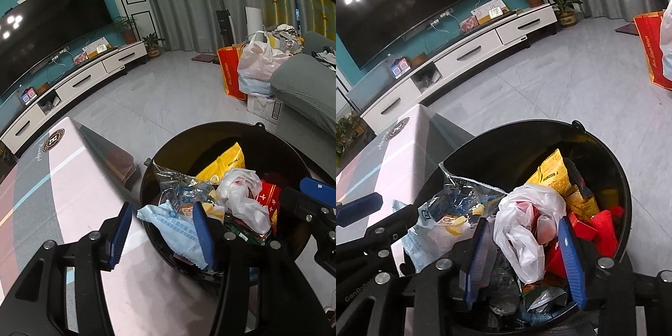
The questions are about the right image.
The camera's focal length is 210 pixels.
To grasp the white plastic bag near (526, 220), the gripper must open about 5 cm.
